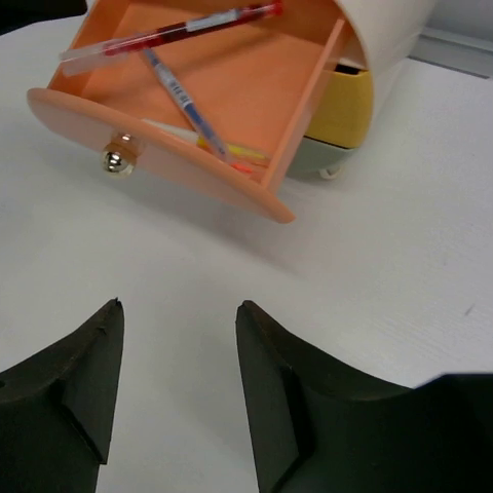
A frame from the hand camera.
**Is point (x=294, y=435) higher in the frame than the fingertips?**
no

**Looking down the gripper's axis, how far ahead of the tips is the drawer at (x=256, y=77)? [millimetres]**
176 millimetres

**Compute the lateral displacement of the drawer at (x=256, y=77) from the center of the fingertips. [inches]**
2.0 inches right

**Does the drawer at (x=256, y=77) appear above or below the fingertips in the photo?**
above

